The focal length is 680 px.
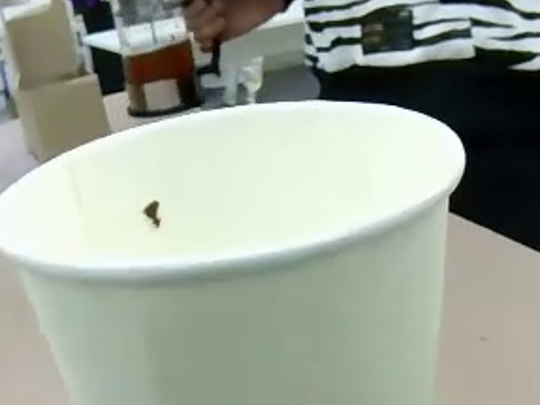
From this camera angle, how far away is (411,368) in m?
0.115

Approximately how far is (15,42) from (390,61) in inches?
16.90

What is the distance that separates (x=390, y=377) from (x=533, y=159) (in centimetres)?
54.5

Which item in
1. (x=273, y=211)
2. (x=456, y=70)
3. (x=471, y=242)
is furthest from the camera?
(x=456, y=70)

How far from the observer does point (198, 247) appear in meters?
0.173

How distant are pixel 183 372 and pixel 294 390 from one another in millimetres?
17

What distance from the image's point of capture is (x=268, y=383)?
101mm

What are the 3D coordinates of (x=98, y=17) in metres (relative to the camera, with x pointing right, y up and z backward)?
(-1.117, 1.238, -4.344)

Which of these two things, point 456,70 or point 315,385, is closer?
point 315,385

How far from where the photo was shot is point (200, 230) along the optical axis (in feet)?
0.565

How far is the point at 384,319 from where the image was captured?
10.5cm

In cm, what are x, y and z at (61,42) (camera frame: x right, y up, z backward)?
(-25.1, 19.8, -79.4)

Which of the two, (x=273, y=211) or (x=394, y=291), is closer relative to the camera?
(x=394, y=291)

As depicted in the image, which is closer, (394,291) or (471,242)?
(394,291)

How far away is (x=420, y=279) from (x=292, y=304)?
2.5 cm

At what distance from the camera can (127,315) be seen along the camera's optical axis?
3.82 inches

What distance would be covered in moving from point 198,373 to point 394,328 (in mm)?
32

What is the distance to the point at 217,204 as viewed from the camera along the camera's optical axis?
0.564 ft

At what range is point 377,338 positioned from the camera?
10.6 cm

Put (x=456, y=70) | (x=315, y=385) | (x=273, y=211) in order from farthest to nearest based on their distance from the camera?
1. (x=456, y=70)
2. (x=273, y=211)
3. (x=315, y=385)

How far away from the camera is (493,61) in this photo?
0.573 metres

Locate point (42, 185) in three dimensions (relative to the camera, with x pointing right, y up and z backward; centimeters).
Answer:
(-4.9, 0.4, -14.2)

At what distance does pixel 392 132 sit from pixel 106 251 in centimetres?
7.0
